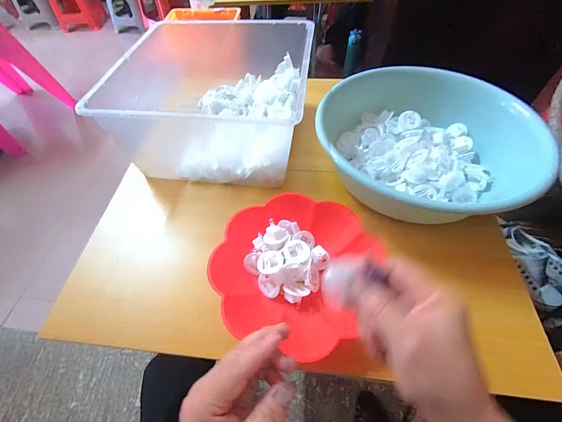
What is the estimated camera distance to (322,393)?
29.50 inches

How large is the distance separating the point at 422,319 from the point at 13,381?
1107mm

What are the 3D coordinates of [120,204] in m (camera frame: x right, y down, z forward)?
(-0.256, -0.010, 0.432)

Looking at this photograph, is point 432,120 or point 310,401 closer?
point 432,120

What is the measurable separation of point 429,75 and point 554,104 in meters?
0.295

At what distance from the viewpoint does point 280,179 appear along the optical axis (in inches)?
17.25

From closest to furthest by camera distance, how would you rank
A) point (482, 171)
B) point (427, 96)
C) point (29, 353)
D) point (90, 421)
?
point (482, 171) → point (427, 96) → point (90, 421) → point (29, 353)

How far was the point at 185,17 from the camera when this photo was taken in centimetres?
155.8

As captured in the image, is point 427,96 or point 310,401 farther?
point 310,401

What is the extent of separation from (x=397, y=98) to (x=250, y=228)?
1.265ft

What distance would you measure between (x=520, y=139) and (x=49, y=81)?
2.184 meters

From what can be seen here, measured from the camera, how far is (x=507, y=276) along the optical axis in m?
0.377

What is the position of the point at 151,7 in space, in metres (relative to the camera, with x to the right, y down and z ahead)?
(-0.972, -1.517, 2.050)

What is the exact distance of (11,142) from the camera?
140.0 cm

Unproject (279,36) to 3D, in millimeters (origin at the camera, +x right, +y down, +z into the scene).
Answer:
(-13, -900, 1451)

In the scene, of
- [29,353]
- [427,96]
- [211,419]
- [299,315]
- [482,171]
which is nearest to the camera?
[211,419]

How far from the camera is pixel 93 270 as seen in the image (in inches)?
14.66

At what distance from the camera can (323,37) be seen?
5.909ft

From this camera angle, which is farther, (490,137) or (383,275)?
(490,137)

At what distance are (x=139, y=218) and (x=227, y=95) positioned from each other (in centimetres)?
30.8

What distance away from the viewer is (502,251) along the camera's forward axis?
38.7 centimetres

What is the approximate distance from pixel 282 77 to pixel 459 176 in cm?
34.2

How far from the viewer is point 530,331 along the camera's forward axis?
347mm
